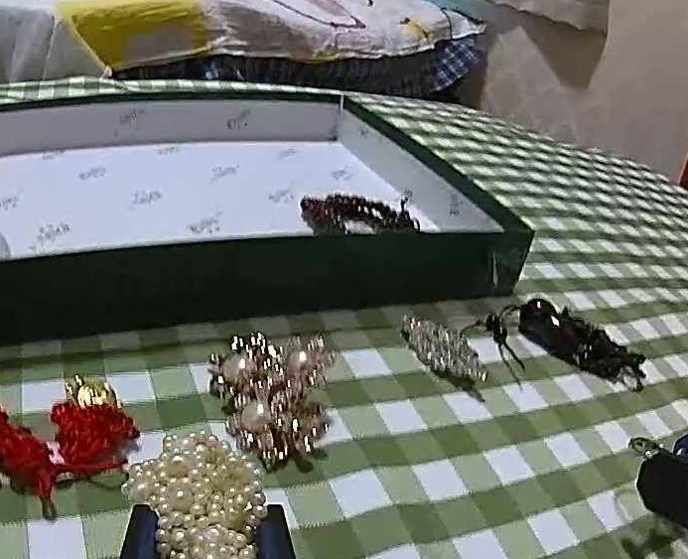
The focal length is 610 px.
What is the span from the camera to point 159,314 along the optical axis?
0.703ft

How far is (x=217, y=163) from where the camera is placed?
0.367m

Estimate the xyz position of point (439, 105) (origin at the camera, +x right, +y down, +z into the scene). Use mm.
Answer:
(122, -213, 728)

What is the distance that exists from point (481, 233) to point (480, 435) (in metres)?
0.092

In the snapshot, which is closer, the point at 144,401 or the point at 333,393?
the point at 144,401

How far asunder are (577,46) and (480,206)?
5.226ft

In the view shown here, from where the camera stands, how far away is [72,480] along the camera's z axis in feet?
0.497

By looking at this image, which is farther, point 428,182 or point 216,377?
point 428,182

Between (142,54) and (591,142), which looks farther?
(591,142)

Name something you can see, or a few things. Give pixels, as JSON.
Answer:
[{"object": "pearl necklace", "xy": [205, 519]}]

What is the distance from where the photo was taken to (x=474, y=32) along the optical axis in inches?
64.75

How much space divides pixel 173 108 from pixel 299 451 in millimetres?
278

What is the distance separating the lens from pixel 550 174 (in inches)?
20.05

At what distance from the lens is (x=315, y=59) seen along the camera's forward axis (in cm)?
99.2

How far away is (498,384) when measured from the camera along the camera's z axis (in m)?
0.231

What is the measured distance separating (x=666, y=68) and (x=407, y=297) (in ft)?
5.463

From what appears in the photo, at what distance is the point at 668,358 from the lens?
0.926 ft

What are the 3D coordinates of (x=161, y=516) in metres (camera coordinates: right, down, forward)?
(-0.035, 0.046, 0.109)
